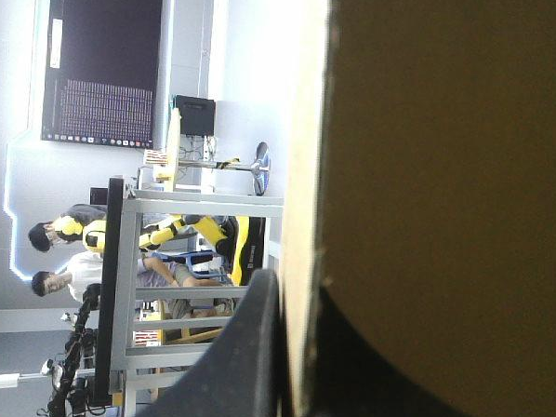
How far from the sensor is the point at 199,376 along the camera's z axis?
74mm

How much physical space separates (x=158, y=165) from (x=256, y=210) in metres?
1.84

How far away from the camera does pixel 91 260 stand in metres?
3.75

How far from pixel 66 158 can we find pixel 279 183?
347.9cm

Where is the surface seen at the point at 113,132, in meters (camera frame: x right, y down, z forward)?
(-1.997, -0.927, 5.600)

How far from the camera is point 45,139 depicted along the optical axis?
17.822 ft

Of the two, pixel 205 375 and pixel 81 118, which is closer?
pixel 205 375

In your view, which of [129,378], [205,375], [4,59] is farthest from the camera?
[4,59]

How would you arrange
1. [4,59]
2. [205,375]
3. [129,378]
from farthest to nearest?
[4,59] > [129,378] > [205,375]

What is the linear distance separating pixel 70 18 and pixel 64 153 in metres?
1.56

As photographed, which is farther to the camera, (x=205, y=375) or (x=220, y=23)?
(x=220, y=23)

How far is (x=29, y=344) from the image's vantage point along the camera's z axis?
545.0 centimetres

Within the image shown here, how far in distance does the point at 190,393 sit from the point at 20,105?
6.15m

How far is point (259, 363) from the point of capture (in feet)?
0.25

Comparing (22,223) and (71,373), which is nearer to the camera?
(71,373)

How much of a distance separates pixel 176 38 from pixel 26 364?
4052mm

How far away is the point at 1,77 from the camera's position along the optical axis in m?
5.22

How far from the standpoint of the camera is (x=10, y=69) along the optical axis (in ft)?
17.17

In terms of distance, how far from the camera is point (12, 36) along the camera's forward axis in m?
5.18

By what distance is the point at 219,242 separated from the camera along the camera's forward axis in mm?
3542

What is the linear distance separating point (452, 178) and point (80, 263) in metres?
4.03

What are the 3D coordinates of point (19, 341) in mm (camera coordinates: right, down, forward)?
(-3006, 1534, 5526)

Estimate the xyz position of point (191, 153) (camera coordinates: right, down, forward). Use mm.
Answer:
(-1080, -697, 5756)
